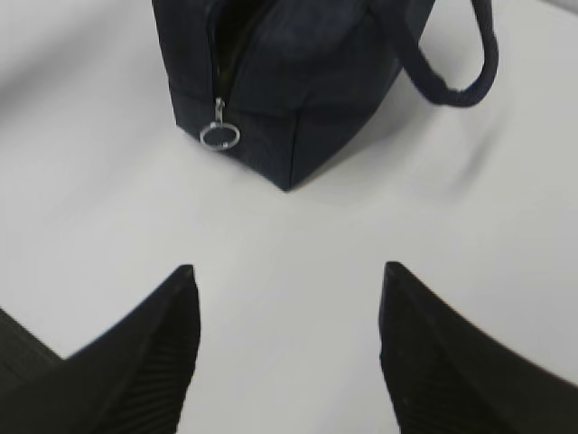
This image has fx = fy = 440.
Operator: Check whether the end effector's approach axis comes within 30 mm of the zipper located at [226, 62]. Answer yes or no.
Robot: No
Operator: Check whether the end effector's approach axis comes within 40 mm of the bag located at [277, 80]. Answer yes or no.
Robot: Yes
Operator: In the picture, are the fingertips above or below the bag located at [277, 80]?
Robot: In the picture, the fingertips are below the bag located at [277, 80].
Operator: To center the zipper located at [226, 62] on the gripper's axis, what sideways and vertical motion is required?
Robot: You'd move 3.5 cm left and 3.6 cm up.
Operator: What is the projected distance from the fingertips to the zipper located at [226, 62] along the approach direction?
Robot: That'd be 19.9 cm.
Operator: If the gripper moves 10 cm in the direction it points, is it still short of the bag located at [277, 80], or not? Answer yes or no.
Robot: Yes
